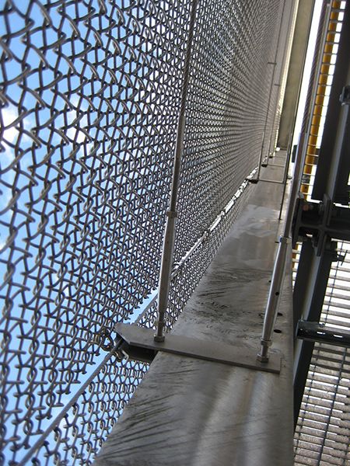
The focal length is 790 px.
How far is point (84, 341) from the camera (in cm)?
153.1
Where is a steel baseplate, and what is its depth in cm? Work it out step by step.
Position in the image: (193, 349)
Opposite edges: (117, 332), (280, 363)
Apparent span = sqrt((280 - 117)**2 + (363 - 332)**2) = 166 px
Actual span ~ 38.0 cm
Depth = focal length * actual span / apparent span = 790 * 38.0 / 166 = 180.8 cm
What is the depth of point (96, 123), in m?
1.447
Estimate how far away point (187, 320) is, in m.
2.052
